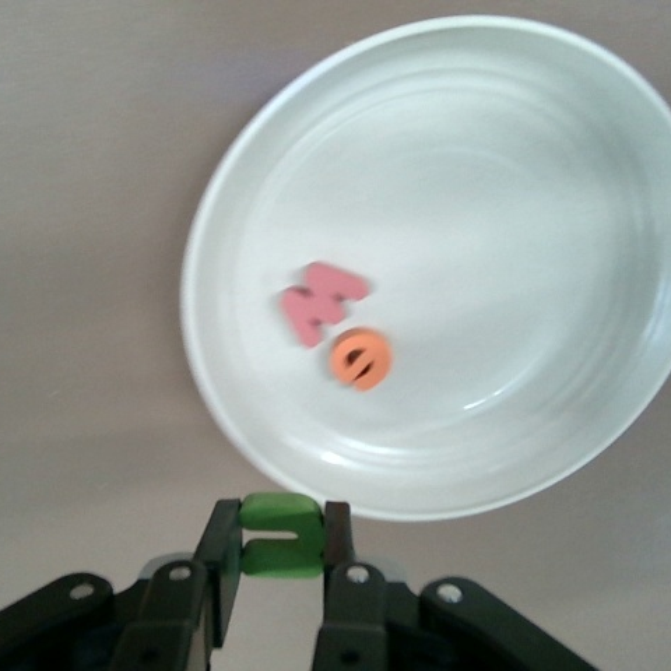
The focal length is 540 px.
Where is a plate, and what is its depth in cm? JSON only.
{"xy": [482, 167], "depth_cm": 20.3}
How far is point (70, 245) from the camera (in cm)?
21.1
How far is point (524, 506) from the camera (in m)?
0.280
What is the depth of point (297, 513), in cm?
14.9
